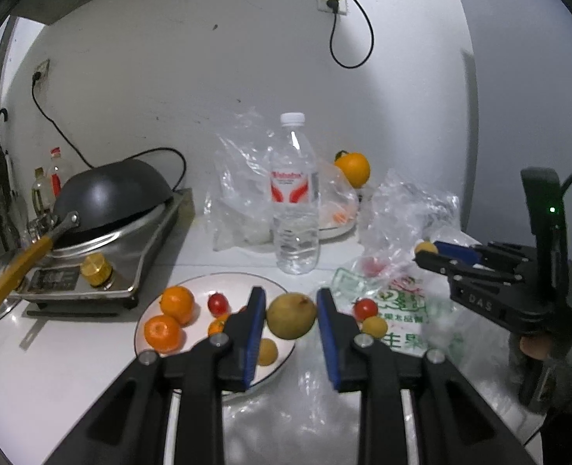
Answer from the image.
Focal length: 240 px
Question: Need the camera-distance difference: the spot at pixel (254, 202) minus the spot at pixel (227, 311).
1: 9.8 cm
2: 6.0 cm
Answer: 1

Question: Need the camera-distance difference: the spot at pixel (349, 40) minus the spot at pixel (477, 325).
1: 30.9 cm
2: 14.3 cm
Answer: 1

Question: Need the camera-distance difference: the spot at pixel (168, 90) minus the spot at pixel (388, 326).
1: 25.7 cm
2: 12.9 cm
Answer: 1

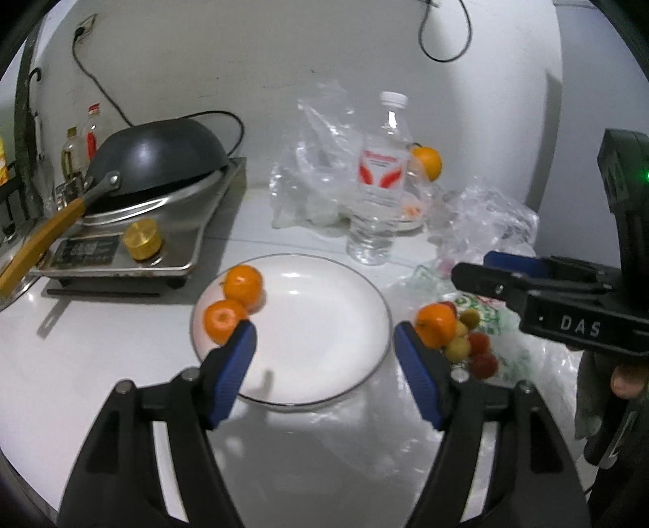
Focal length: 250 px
Question: Need the camera-distance difference: the spot at pixel (383, 80) minus the spot at pixel (290, 327).
1: 7.9 cm
2: 14.1 cm
3: 24.9 cm
Answer: 3

Question: Need the camera-distance difference: the spot at pixel (449, 167) minus the spot at pixel (180, 138).
1: 50.7 cm
2: 30.7 cm
Answer: 2

Question: Need the camera-distance difference: the spot at pixel (451, 123) minus the spot at pixel (182, 87).
1: 12.5 cm
2: 8.7 cm
Answer: 1

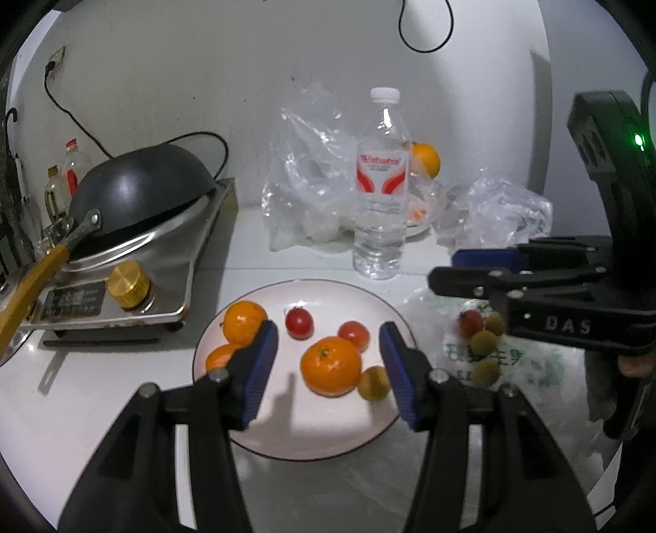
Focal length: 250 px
Question: Need the camera-distance difference: the spot at pixel (314, 64) minus the spot at pixel (181, 218).
1: 15.1 cm
2: 24.2 cm
Answer: 1

Question: Need the camera-distance difference: the spot at pixel (164, 96) minus the spot at pixel (222, 319).
1: 10.4 cm
2: 17.9 cm
Answer: 2

Question: Need the camera-distance difference: the spot at pixel (369, 249) minus the spot at pixel (527, 256).
1: 35.9 cm
2: 7.5 cm
3: 16.4 cm
4: 78.7 cm
Answer: 3

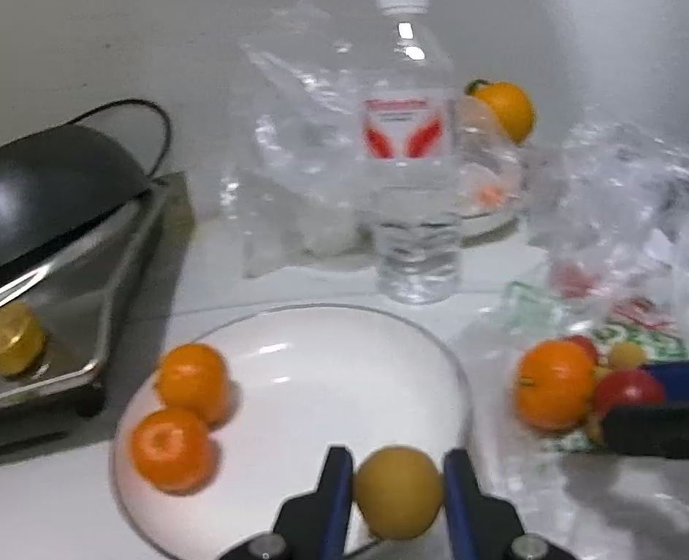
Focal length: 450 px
Question: Need the camera-distance difference: the spot at pixel (174, 23) minus the spot at pixel (592, 273).
1: 23.8 cm
2: 16.1 cm
3: 10.9 cm
4: 35.1 cm
Answer: 1

Question: Need the camera-distance difference: the spot at pixel (307, 6) minus the spot at pixel (268, 348).
1: 52.6 cm
2: 12.2 cm
3: 25.3 cm
Answer: 2

